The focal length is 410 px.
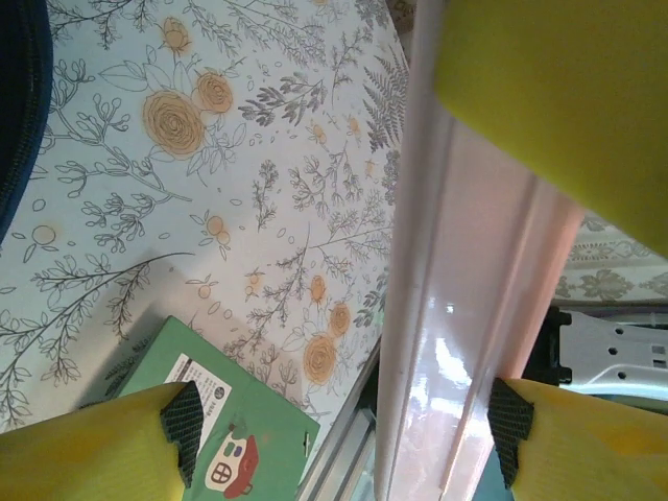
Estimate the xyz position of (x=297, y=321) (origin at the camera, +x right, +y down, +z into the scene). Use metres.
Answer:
(-0.030, 0.054, 0.312)

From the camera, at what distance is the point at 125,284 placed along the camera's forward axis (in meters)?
0.21

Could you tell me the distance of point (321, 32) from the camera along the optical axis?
366 millimetres

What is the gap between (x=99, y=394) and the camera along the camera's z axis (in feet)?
0.65

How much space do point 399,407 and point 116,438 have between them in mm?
67

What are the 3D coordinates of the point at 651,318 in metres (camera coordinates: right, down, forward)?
(0.481, 0.104, 0.616)

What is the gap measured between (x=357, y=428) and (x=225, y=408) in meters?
0.16

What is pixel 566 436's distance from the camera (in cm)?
6.5

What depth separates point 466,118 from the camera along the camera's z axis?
0.188 ft

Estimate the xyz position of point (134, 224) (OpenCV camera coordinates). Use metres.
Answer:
(-0.110, -0.014, 0.219)

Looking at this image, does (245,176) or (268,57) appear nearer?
(245,176)

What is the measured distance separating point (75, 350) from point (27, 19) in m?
0.14

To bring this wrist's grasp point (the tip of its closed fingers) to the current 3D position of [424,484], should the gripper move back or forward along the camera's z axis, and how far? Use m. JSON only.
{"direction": "forward", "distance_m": 0.034}

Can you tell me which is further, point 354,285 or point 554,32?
point 354,285

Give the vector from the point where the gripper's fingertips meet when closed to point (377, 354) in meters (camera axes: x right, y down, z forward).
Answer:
(0.037, 0.066, 0.302)

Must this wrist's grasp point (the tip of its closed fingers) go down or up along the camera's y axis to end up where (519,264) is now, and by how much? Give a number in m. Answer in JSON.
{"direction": "up", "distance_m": 0.032}

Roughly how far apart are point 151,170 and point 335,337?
0.646 feet

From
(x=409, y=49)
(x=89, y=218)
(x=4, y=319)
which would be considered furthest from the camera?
(x=409, y=49)

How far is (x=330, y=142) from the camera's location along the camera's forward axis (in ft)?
1.19

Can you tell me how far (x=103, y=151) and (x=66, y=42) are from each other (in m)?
0.05

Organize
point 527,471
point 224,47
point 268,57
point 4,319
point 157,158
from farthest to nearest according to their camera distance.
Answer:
point 268,57 > point 224,47 > point 157,158 > point 4,319 > point 527,471

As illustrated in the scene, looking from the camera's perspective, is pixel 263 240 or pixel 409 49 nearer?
pixel 263 240

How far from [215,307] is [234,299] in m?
0.02

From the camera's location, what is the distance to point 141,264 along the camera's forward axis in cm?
22.1

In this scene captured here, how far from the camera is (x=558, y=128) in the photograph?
0.05 meters

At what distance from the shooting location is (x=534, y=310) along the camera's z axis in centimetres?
8.4

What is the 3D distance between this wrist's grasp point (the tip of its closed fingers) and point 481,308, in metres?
0.04
